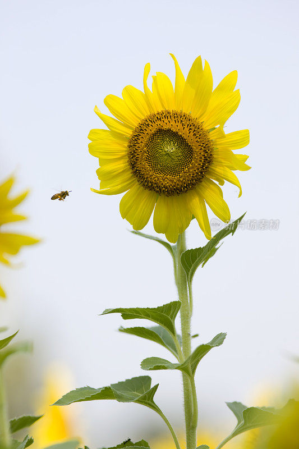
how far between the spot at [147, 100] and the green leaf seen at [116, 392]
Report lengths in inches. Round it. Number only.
8

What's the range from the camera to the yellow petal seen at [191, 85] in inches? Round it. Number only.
23

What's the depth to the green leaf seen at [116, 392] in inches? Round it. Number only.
22

